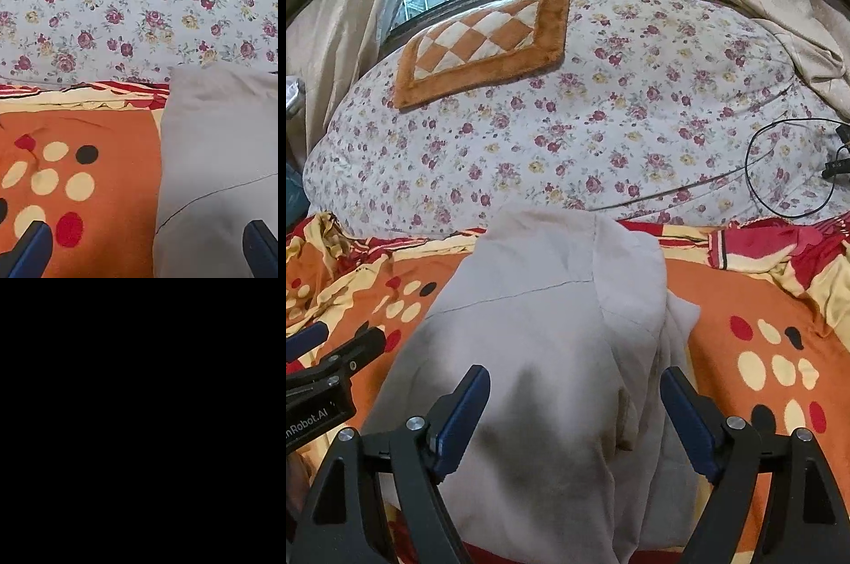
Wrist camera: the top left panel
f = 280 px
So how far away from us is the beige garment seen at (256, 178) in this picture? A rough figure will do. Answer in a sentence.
As far as I can tell, the beige garment seen at (256, 178) is 178 mm from the camera.
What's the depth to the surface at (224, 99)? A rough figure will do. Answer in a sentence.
From the lens, the surface at (224, 99) is about 252 mm away.
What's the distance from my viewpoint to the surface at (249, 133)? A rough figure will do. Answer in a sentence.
The camera's distance to the surface at (249, 133) comes out to 214 mm.
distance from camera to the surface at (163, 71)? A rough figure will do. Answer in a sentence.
From where the picture was taken, the surface at (163, 71) is about 433 mm away.
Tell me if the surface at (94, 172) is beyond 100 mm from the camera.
yes
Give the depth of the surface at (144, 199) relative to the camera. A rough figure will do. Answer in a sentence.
In this image, the depth of the surface at (144, 199) is roughly 251 mm.
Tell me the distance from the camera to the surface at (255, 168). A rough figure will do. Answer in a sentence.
The surface at (255, 168) lies at roughly 185 mm from the camera.
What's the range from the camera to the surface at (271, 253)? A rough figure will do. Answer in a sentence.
The range from the camera to the surface at (271, 253) is 84 mm.
